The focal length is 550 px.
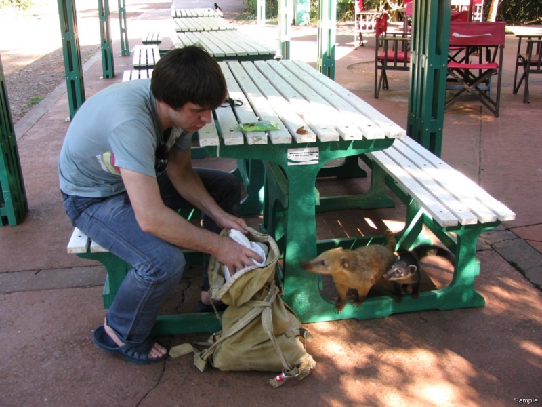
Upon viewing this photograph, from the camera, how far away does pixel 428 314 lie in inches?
120

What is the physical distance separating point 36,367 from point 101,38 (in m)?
8.06

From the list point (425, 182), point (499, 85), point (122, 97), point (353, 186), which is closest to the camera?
point (122, 97)

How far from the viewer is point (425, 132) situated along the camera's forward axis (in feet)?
14.2

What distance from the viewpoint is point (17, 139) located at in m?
6.41

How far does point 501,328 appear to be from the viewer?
290 cm

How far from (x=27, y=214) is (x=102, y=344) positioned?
2123mm

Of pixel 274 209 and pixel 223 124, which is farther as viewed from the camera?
pixel 274 209

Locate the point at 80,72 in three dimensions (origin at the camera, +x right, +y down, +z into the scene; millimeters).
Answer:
(-2357, -1626, 6809)

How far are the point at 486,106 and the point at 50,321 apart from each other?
6.02 metres

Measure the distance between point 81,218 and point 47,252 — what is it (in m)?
1.39

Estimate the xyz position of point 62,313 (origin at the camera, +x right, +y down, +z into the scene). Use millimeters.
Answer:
(-1181, 621, 3113)

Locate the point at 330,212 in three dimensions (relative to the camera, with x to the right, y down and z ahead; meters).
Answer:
(0.47, 0.07, 4.38)

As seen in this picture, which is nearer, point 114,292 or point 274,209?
point 114,292

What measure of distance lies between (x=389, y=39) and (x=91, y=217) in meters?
6.33

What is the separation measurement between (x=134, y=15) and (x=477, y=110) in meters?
17.7

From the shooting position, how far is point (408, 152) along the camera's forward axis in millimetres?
3604

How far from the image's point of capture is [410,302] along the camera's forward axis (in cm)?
303

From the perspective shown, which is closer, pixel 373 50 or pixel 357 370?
pixel 357 370

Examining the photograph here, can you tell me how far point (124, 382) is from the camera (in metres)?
2.57

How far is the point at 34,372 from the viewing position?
2.63 metres

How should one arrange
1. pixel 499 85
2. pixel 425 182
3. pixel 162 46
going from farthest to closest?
pixel 162 46 > pixel 499 85 > pixel 425 182

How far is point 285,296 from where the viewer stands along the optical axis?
2.94m
